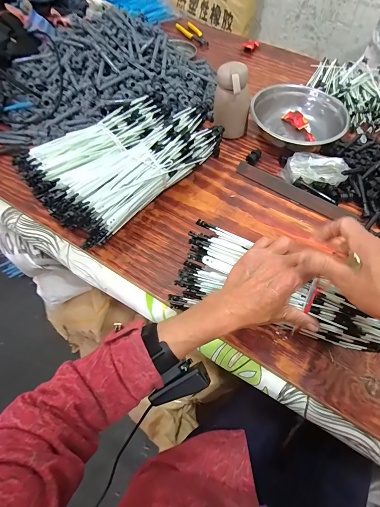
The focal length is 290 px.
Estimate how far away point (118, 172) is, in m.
0.499
